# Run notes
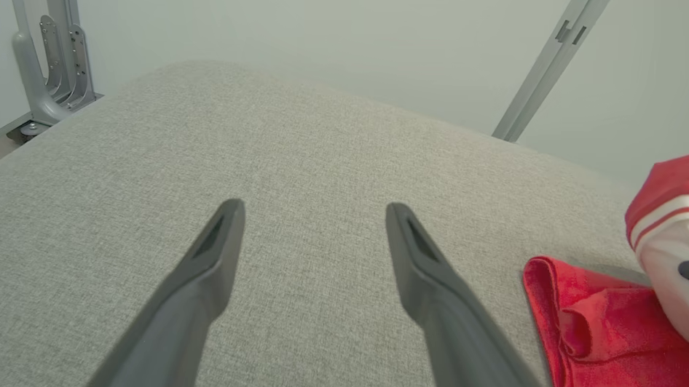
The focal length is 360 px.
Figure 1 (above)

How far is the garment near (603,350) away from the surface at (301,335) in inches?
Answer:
7.2
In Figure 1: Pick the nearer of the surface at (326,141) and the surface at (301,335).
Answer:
surface at (301,335)
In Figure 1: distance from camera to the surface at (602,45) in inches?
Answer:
27.3
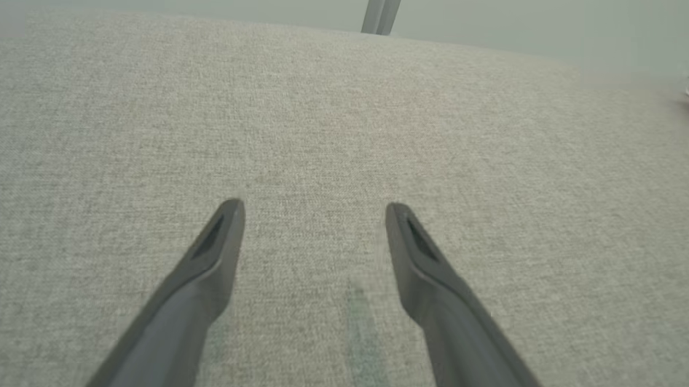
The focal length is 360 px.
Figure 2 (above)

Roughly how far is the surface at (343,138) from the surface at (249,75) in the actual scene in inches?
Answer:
2.9
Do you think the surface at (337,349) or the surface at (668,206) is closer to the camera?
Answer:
surface at (337,349)
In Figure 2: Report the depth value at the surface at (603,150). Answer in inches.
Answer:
9.1
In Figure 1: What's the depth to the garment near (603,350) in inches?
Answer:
8.8
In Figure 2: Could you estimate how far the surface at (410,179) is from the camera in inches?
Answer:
6.6
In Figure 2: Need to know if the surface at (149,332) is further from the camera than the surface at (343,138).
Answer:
no
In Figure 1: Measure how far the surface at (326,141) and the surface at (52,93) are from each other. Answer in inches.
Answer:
29.3
